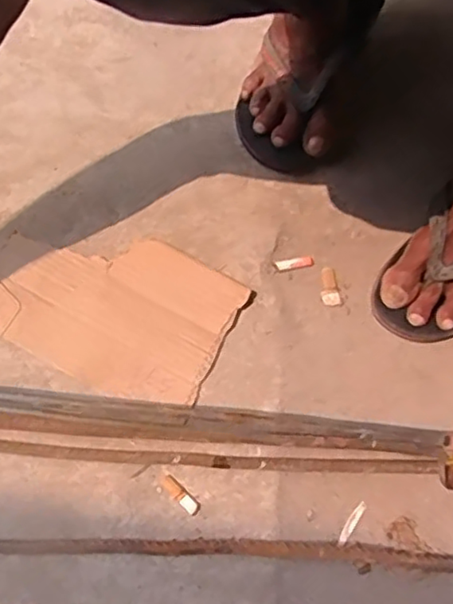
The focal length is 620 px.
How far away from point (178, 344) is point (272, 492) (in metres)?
0.161

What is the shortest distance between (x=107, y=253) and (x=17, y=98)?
0.674 ft

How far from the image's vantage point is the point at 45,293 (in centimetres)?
58.7

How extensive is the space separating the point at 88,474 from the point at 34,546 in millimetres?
75

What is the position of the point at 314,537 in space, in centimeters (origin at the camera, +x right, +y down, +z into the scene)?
(7.8, 20.9, 54.3)

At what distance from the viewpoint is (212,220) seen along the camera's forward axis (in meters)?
0.639

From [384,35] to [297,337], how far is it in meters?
0.371

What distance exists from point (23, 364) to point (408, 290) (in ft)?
1.208

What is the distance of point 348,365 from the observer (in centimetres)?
60.3

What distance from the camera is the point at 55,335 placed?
57.8cm

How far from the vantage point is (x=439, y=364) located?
2.006 ft

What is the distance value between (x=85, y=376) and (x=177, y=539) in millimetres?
170

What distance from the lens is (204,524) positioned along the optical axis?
0.531 m

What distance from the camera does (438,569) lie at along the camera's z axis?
52.8cm

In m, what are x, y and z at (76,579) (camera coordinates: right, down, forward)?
(-0.128, 0.239, 0.509)

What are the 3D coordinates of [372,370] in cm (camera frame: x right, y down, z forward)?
(13.9, 6.7, 60.5)

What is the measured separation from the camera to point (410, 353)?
24.06 inches

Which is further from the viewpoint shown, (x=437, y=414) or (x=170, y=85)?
(x=170, y=85)

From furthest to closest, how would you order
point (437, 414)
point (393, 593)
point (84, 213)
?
point (84, 213) → point (437, 414) → point (393, 593)

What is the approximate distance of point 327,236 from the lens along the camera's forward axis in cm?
64.4

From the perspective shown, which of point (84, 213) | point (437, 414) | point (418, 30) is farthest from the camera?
point (418, 30)

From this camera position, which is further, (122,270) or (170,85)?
(170,85)

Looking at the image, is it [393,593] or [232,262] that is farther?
[232,262]
